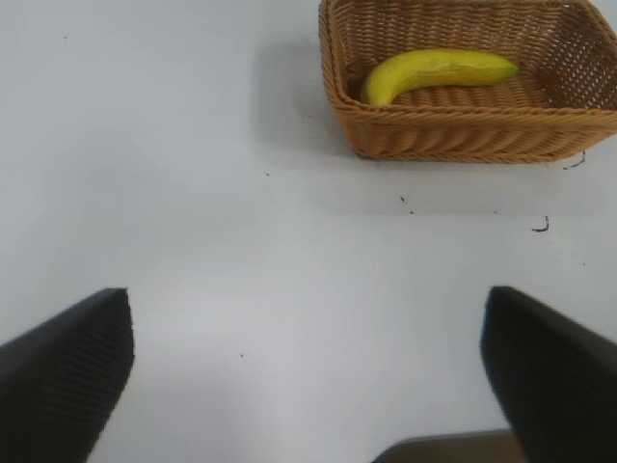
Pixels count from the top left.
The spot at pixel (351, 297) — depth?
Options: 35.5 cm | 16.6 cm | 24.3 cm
35.5 cm
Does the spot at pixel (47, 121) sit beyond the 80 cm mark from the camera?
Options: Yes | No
No
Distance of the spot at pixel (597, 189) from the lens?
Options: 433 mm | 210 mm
433 mm
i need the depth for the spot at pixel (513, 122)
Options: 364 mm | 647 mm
364 mm
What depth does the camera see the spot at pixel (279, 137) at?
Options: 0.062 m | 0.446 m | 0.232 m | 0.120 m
0.446 m
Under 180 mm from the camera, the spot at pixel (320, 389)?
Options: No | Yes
No
